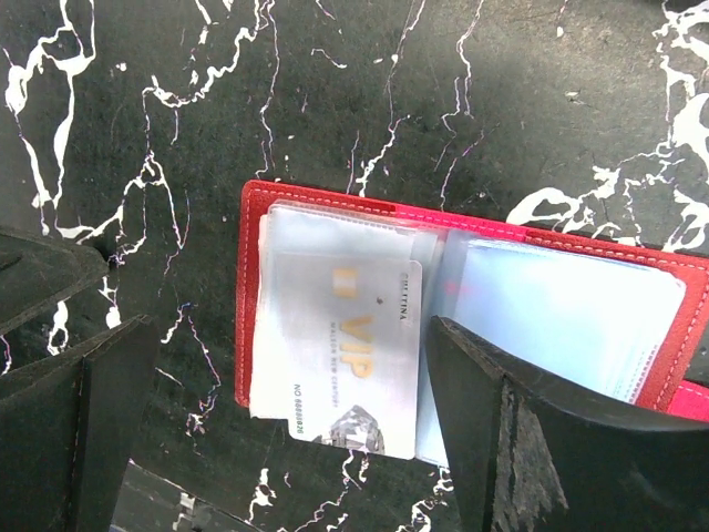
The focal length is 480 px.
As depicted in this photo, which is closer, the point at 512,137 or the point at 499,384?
the point at 499,384

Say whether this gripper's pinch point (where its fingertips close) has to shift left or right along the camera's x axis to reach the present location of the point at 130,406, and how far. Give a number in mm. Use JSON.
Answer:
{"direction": "left", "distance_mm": 38}

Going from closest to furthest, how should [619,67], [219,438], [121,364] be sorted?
1. [121,364]
2. [619,67]
3. [219,438]

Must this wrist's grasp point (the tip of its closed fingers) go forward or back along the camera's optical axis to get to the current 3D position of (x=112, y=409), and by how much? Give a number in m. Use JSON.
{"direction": "back", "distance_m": 0.039}

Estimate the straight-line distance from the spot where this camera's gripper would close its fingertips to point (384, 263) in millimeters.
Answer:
43

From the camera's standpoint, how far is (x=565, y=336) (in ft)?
0.532

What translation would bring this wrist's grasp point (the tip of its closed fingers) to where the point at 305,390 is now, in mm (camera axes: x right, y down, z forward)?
(0, 32, 49)

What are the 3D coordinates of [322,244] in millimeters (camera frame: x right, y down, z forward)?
(-12, -8, 173)

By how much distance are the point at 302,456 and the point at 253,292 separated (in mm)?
86

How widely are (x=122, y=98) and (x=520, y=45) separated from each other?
14.6 centimetres

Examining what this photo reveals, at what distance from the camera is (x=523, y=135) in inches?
6.10

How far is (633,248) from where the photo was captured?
158 millimetres

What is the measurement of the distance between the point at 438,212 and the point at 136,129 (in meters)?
0.124

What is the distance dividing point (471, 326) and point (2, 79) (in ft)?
0.717

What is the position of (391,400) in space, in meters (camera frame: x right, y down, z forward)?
(0.014, 0.052, 0.188)

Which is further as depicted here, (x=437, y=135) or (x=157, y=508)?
(x=157, y=508)

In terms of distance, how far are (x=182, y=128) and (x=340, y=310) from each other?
0.307 feet

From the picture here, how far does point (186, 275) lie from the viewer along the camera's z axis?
0.206 m

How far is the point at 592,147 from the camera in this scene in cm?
15.2

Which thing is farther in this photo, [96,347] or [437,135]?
[437,135]

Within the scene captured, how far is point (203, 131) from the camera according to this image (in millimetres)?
180

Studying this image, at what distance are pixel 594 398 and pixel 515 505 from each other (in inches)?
0.93

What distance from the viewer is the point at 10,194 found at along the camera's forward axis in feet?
0.708

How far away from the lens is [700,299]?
158 mm

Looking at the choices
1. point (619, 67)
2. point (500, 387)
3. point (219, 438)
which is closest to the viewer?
point (500, 387)

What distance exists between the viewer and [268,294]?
18.5 centimetres

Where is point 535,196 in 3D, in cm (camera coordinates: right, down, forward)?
(5.8, -2.2, 16.1)
